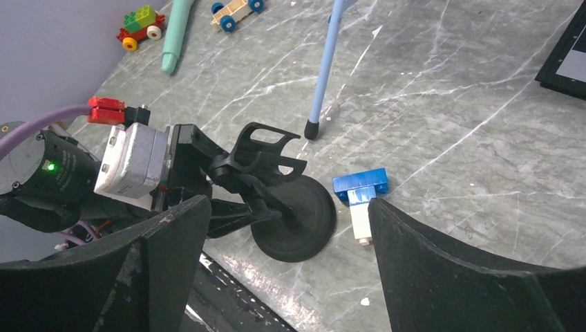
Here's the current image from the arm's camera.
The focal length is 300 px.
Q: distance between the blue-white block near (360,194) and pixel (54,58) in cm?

65.9

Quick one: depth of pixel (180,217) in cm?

11.4

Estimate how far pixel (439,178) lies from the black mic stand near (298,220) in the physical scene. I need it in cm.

17.8

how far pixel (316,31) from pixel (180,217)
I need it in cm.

46.7

